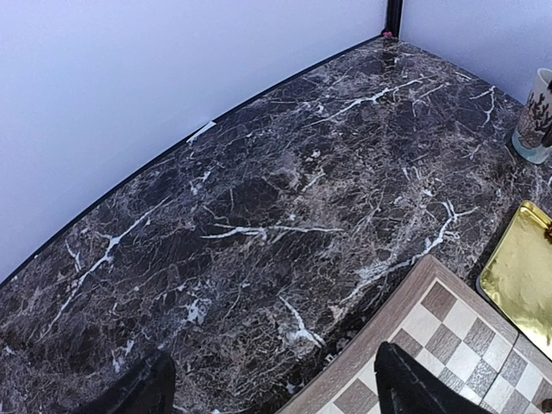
> distance from fingertips to the tray at (516, 276), in m?
0.346
